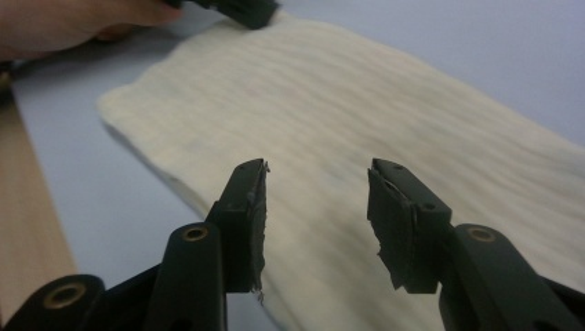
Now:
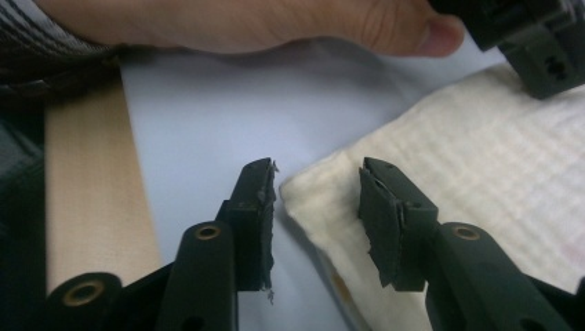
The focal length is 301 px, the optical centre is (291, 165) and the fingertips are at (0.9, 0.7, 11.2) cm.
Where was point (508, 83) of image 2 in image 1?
[233, 25]
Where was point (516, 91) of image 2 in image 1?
[240, 29]
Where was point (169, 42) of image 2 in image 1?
[22, 50]
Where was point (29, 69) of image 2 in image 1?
out of view
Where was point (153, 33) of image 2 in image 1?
[10, 46]
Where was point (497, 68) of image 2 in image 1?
[225, 18]
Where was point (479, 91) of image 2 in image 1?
[212, 32]
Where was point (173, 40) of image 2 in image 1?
[23, 48]
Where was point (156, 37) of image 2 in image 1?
[15, 49]
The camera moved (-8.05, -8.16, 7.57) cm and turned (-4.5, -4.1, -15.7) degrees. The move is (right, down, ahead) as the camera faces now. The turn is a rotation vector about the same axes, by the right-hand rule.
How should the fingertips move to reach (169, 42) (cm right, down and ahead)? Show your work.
Match in image 1: (22, 50)
Lens distortion: small
Corrected for the turn = (22, 50) rotated by (4.5, 4.1, 15.7) degrees = (91, -36)
Disparity in x = 91 − 169 = -78 px
Pixels from centre = 91 − 291 = -200 px
Depth = (focal length × move right − pixels from centre × move ahead) ÷ disparity = (301 × (-8.05) − (-200) × 7.57) ÷ (-78) = (-2423.05 − (-1514)) ÷ (-78) = -909.05 ÷ (-78) = 11.7 cm
Right of the camera = (x − centre x) × depth ÷ focal length = (169 − 291) × 11.7 ÷ 301 = -4.7 cm
Down from the camera = (y − centre y) × depth ÷ focal length = (42 − 165) × 11.7 ÷ 301 = -4.8 cm
From the fingertips = (right, down, depth) − fingertips = (-4.7, -4.8, 11.7) − (0.9, 0.7, 11.2) = (-5.6, -5.5, 0.5) cm
Between the fingers? no
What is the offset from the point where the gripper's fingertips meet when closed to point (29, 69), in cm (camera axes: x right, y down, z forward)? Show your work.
Match in image 1: out of view, so can't triangulate
Depth ≈ 13.7 cm
Right of the camera ≈ -12.1 cm
Down from the camera ≈ -4.4 cm
From the fingertips = (right, down, depth) − fingertips = (-12.1, -4.4, 13.7) − (0.9, 0.7, 11.2) = (-13.0, -5.1, 2.5) cm
Between the fingers? no
